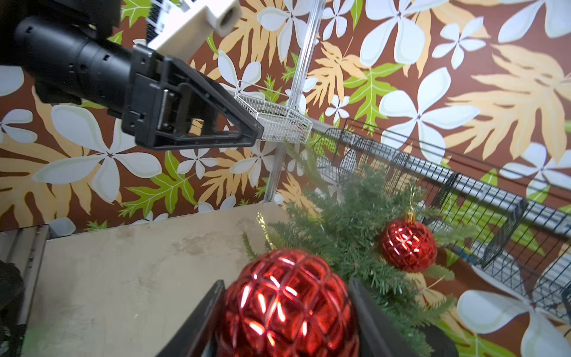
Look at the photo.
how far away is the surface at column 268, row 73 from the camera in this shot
Somewhere near 73.9 cm.
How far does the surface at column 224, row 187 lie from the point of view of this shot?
83.4 cm or so.
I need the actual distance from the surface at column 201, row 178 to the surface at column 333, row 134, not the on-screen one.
I get 50.6 cm.
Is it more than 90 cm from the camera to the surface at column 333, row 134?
No.
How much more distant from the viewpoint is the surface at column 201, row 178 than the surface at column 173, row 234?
About 13.7 cm further away.
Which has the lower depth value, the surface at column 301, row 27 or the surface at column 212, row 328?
That would be the surface at column 212, row 328.
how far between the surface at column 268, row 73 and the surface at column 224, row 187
~44.9 cm
